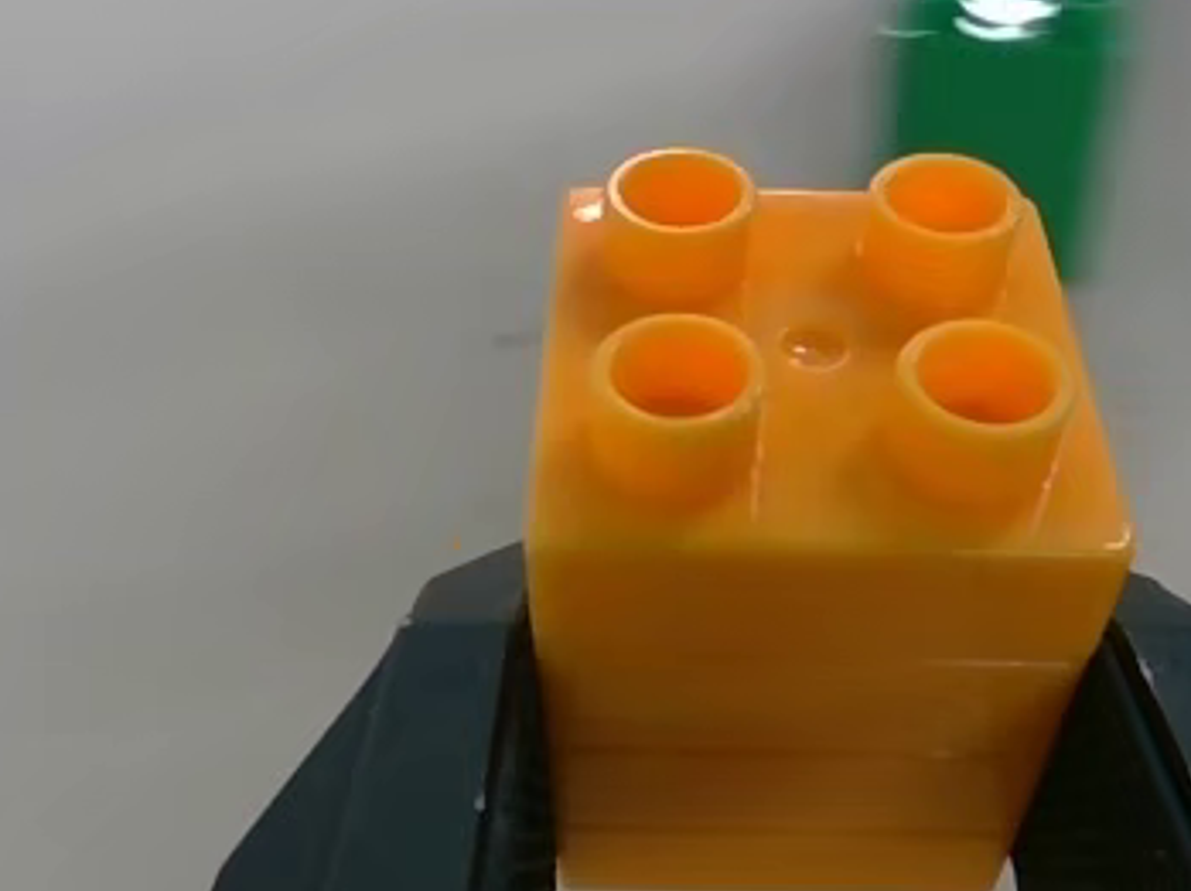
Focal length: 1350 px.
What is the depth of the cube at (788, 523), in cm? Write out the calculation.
Actual size ≈ 3.3 cm
Endpoints: (530, 520), (1127, 528)
Apparent size = √((1127 - 530)² + (528 - 520)²) = 597 px
Distance = focal length × actual size / apparent size = 1350 × 3.3 / 597 = 7.5 cm
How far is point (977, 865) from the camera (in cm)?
9.0
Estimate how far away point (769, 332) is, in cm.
8.4
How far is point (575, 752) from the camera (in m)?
0.085
